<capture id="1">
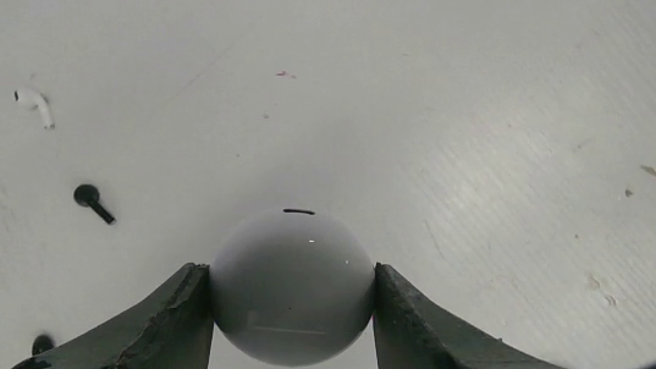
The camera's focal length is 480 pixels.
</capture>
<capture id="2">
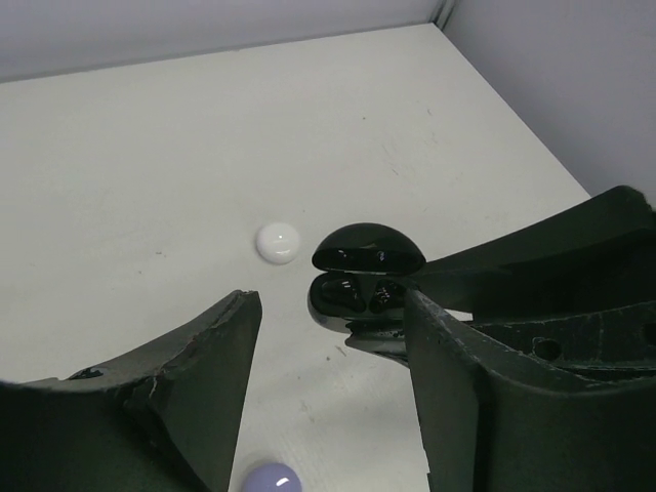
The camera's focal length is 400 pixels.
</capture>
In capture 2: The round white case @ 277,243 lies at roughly 441 mm from the camera.
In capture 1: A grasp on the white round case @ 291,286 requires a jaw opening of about 46 mm.
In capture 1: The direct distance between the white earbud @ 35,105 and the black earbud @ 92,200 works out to 80 mm.
